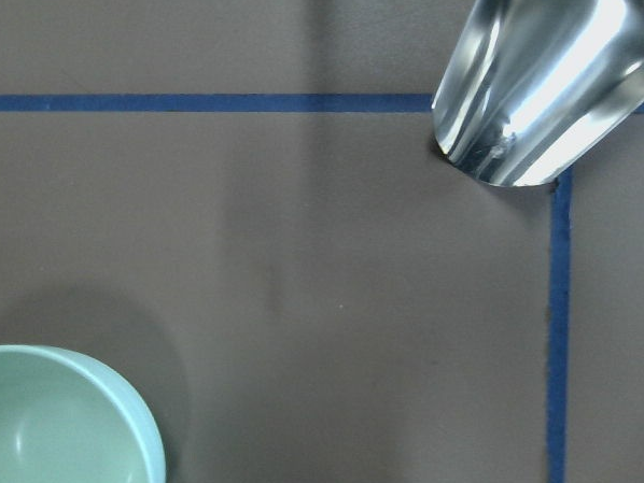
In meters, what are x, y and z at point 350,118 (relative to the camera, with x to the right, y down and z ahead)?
(0.016, -0.067, 0.274)

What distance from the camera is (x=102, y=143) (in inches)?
11.36

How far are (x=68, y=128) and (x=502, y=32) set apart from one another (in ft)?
0.800

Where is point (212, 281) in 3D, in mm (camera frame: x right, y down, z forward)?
(-62, 23, 281)

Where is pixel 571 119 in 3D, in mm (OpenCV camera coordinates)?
(121, -59, 243)

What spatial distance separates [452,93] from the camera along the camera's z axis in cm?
25.4

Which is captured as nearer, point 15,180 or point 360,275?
point 360,275

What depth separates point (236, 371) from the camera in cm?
28.0

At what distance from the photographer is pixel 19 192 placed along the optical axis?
294mm

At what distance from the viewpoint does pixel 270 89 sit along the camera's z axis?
0.279 metres

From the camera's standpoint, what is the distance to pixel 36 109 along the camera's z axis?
29.3 cm

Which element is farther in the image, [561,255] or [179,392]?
[179,392]

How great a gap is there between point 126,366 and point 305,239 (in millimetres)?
127

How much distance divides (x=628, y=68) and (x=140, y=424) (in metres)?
0.288

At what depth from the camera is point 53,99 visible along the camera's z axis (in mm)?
292

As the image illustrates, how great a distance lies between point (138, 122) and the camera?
0.287m

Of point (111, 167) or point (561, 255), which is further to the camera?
point (111, 167)

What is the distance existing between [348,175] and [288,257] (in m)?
0.056

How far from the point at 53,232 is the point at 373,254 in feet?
0.614

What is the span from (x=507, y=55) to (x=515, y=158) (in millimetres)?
51

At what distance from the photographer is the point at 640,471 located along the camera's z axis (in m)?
0.257
